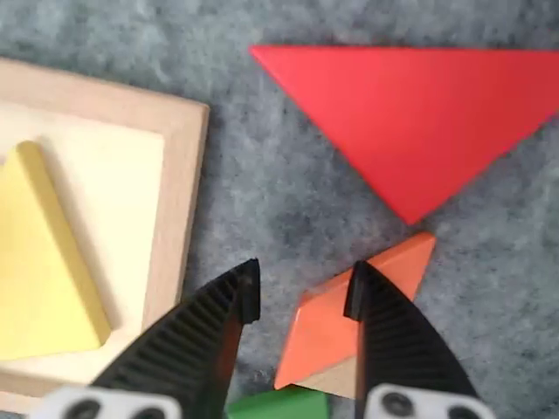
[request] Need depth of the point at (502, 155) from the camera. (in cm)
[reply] 11.7 centimetres.
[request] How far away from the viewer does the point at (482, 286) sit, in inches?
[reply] 5.3 inches.
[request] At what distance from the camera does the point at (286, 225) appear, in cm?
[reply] 12.8 centimetres.
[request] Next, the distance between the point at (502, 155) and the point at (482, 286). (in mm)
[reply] 45 millimetres.
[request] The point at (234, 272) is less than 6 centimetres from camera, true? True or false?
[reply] False.
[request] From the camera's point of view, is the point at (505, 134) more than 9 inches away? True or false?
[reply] False.
